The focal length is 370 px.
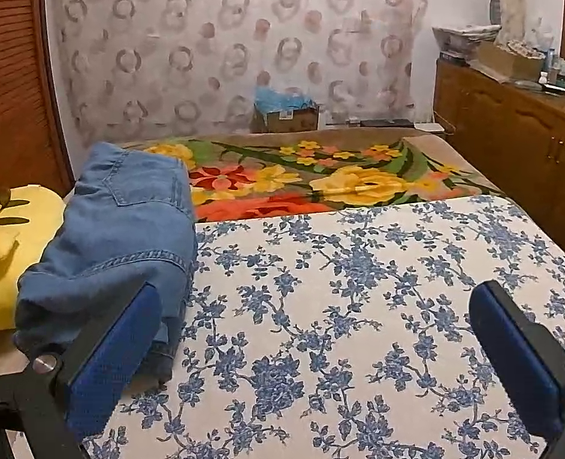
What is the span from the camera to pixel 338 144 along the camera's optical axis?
142.4 cm

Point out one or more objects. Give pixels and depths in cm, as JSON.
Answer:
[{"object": "bright floral blanket", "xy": [323, 182], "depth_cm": 116.0}]

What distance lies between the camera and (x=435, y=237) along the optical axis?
0.466m

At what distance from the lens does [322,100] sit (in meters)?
2.058

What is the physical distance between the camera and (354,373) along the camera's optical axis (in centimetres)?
31.1

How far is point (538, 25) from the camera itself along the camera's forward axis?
143.3cm

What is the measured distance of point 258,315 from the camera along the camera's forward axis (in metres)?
0.373

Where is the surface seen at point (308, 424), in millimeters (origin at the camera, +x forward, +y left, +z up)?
(271, -18, -159)

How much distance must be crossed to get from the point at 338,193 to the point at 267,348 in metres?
0.796

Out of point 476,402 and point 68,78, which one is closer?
point 476,402

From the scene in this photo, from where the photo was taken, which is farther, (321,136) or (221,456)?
(321,136)

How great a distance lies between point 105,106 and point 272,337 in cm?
204.5

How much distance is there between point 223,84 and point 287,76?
0.363m

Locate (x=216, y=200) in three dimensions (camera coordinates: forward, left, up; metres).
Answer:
(1.064, 0.191, 0.082)

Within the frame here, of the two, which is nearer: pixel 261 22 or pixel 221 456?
pixel 221 456

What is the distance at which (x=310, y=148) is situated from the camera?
1389mm

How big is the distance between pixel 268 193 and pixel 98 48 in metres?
1.484

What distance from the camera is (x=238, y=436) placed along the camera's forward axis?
264 millimetres
